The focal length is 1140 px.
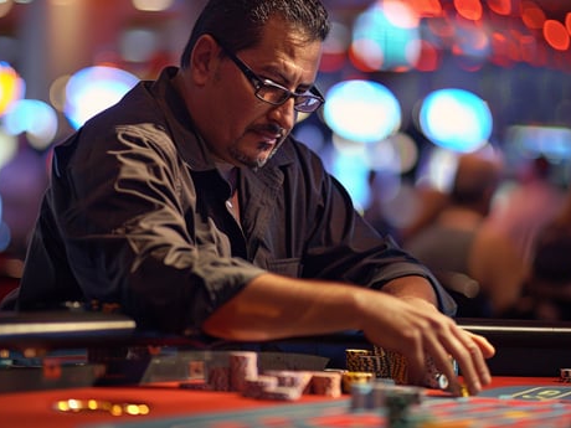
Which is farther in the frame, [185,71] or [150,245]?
[185,71]

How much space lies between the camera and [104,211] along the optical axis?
2.30 metres

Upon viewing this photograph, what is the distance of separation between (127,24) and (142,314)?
10.7 meters

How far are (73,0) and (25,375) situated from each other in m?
10.3

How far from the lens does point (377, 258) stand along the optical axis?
3.11 metres

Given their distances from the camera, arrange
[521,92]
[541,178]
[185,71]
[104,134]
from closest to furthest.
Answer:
1. [104,134]
2. [185,71]
3. [541,178]
4. [521,92]

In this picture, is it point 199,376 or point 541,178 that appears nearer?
point 199,376

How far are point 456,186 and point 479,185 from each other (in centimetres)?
14

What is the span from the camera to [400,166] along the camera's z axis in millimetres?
12869

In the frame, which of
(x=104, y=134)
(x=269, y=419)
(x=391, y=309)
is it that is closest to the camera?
(x=269, y=419)

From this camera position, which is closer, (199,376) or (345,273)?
(199,376)

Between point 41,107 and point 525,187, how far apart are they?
16.6 ft

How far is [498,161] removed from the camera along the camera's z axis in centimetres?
1156

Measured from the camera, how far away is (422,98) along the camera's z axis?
533 inches

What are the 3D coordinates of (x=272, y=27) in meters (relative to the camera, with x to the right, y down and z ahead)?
(-0.03, -0.45, 2.78)

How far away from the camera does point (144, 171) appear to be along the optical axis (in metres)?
2.37

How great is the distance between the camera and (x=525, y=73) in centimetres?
1239

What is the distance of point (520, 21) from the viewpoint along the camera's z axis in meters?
12.6

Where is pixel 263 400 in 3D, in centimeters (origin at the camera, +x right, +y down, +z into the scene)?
(-4, 31, 191)

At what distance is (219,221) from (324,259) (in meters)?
0.45

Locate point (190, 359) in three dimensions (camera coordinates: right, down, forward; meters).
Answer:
(-0.18, 0.27, 2.12)

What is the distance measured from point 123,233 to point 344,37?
12.0 meters

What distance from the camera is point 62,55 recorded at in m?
11.8
